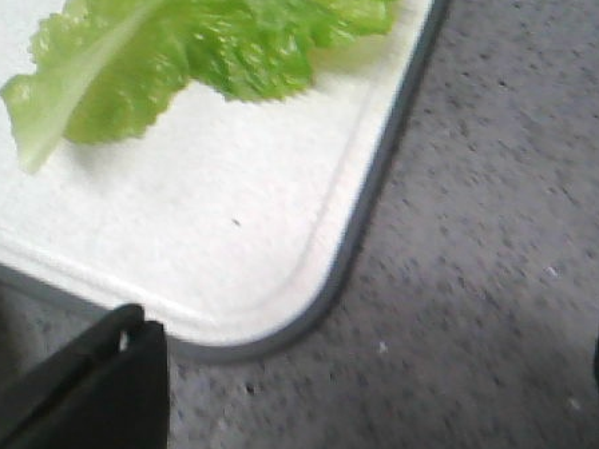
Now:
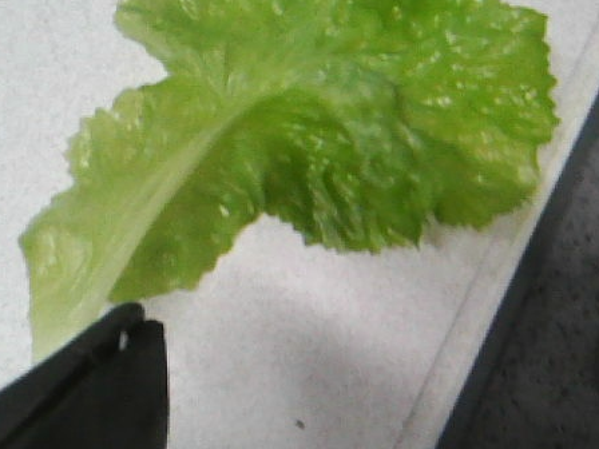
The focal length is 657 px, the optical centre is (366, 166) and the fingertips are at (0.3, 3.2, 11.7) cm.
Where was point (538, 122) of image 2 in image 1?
out of view
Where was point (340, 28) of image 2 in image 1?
out of view
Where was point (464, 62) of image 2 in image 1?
out of view
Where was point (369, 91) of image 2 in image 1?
out of view
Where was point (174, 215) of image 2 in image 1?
[119, 80]
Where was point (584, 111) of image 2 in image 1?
out of view
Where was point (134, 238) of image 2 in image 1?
[88, 74]
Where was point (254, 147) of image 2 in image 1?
[177, 29]
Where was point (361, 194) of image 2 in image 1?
[264, 59]
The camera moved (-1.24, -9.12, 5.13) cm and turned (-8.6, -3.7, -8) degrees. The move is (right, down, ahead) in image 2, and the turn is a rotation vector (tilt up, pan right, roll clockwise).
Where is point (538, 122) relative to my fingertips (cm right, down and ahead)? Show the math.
Match in image 1: out of view, so can't triangulate
Estimated depth ≈ 18.8 cm
Right of the camera = (x - centre x) · depth / focal length = (538 - 366) · 18.8 / 657 = 4.9 cm
Down from the camera = (y - centre y) · depth / focal length = (122 - 166) · 18.8 / 657 = -1.3 cm
Offset = (right, down, depth) - fingertips = (4.9, -1.3, 18.8) - (0.3, 3.2, 11.7) = (4.6, -4.5, 7.1) cm
Between the fingers? no
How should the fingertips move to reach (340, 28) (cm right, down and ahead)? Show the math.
Match in image 1: out of view, so can't triangulate
Estimated depth ≈ 19.3 cm
Right of the camera = (x - centre x) · depth / focal length = (340 - 366) · 19.3 / 657 = -0.8 cm
Down from the camera = (y - centre y) · depth / focal length = (28 - 166) · 19.3 / 657 = -4.1 cm
Offset = (right, down, depth) - fingertips = (-0.8, -4.1, 19.3) - (0.3, 3.2, 11.7) = (-1.1, -7.3, 7.6) cm
Between the fingers? no
